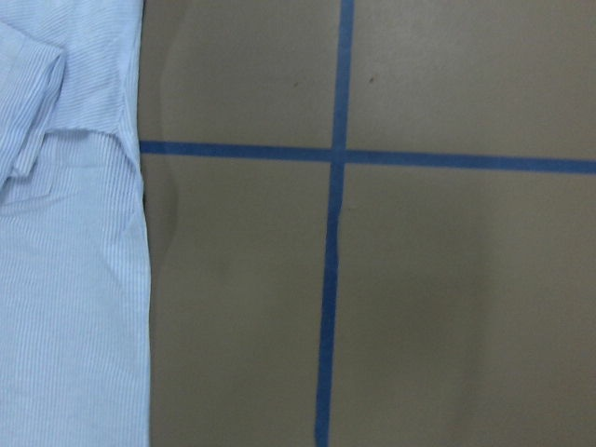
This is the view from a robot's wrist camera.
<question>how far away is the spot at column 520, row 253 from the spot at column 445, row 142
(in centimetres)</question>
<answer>Somewhere around 9.1cm.</answer>
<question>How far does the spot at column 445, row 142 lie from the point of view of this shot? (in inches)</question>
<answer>11.8in or so.</answer>
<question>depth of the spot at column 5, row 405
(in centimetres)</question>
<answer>Around 30.0cm.</answer>
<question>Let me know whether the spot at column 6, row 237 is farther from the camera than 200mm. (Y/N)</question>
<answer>Y.</answer>
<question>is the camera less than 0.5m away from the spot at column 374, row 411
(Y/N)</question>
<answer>Y.</answer>
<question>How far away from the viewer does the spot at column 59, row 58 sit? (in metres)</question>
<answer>Estimated at 0.312m.</answer>
